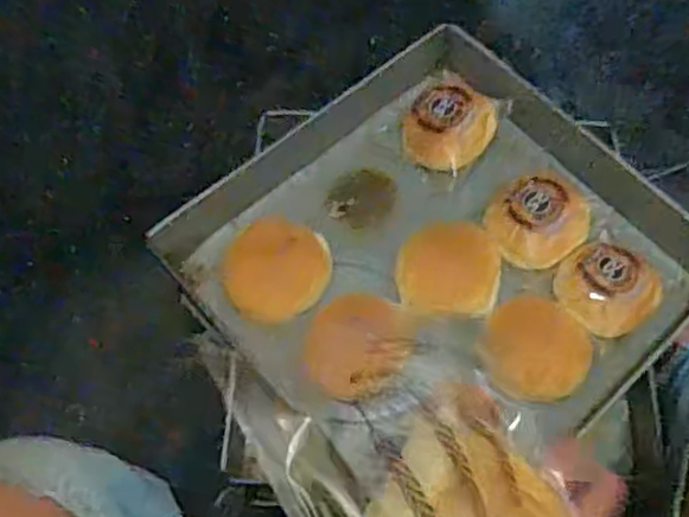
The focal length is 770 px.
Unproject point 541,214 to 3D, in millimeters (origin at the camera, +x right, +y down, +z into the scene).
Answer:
(205, -46, 779)

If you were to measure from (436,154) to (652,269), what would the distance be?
260 mm

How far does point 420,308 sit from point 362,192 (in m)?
0.16

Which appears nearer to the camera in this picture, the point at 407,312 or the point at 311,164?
the point at 407,312

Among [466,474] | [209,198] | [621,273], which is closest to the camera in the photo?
[466,474]

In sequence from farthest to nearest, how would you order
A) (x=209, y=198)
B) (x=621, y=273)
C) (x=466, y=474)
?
(x=209, y=198)
(x=621, y=273)
(x=466, y=474)

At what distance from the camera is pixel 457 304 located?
0.77m

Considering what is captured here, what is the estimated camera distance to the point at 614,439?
0.78 m

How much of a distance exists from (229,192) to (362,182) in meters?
0.14

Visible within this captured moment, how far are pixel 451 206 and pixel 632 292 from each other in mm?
216

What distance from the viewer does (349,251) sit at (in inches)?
32.31

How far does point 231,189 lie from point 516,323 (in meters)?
0.33

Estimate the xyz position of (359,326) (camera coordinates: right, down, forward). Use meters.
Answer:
(0.017, 0.067, 0.762)

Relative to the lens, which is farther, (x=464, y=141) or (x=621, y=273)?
(x=464, y=141)

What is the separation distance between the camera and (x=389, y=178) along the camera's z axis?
2.793ft

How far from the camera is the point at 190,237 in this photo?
32.08 inches

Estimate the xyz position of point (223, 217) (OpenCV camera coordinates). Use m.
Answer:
(-0.124, -0.043, 0.832)

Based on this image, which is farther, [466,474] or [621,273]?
[621,273]

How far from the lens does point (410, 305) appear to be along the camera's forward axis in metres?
0.77

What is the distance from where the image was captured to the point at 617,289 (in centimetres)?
72.8

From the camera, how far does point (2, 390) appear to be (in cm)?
90.8

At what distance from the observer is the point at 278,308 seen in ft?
2.49

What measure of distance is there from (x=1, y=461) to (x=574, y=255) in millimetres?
541
